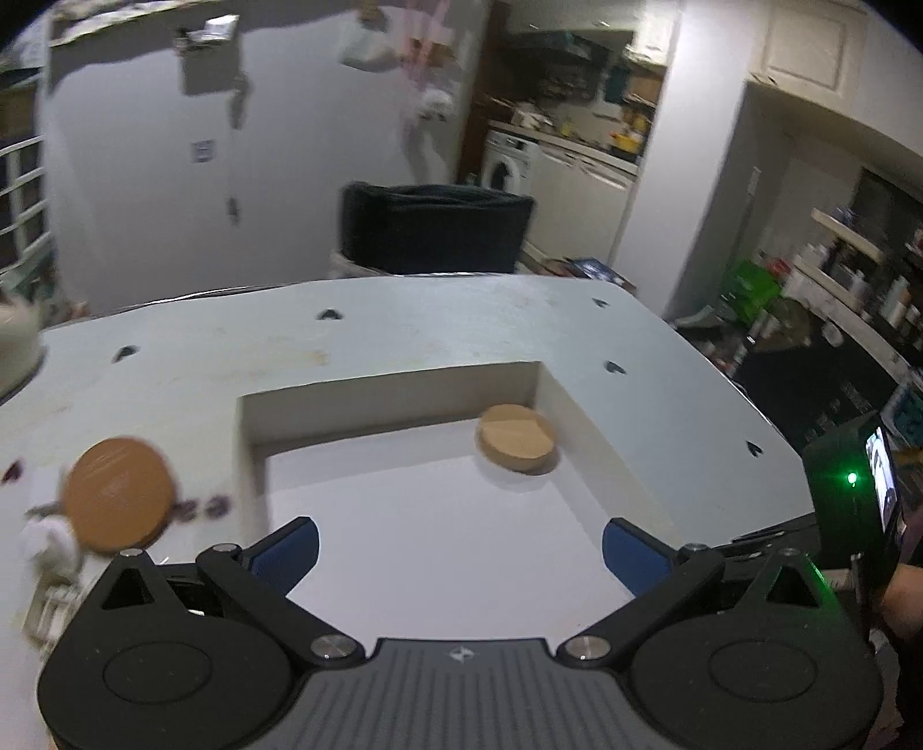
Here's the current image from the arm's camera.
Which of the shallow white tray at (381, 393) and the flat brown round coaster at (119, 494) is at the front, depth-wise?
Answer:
the flat brown round coaster
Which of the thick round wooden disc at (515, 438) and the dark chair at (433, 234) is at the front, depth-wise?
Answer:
the thick round wooden disc
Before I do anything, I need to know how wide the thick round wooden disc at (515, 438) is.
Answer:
0.070 meters
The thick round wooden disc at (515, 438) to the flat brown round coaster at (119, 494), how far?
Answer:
0.323 meters
